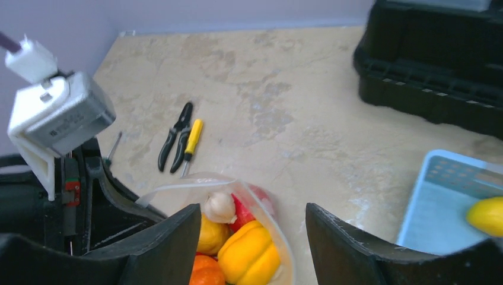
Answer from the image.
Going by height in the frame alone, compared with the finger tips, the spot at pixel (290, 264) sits lower.
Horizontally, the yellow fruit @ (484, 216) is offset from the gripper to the right.
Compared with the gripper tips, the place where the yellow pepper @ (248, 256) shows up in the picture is lower.
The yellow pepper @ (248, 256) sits 20.4 cm from the gripper's fingertips.
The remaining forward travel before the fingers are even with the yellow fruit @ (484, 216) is 10.0 cm.
